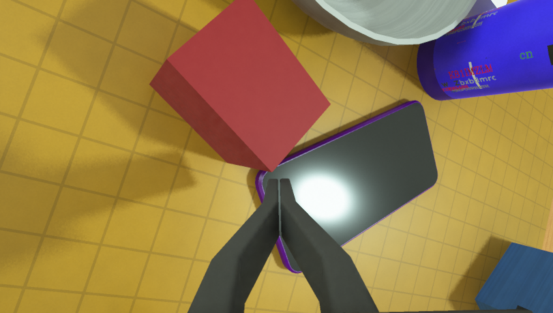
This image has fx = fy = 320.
the block seen at (242, 89) lateral side vs the fingertips: left
the phone seen at (358, 174) L/R of the jaws: right
the bottle seen at (491, 53) along-axis offset from the gripper tips: 0.087 meters
jaw tip to the block seen at (520, 281) distance: 0.293 meters
left or right from the fingertips to the bottle seen at (491, 53): right
fingertips to the phone seen at (358, 174) along approach axis: 0.067 meters
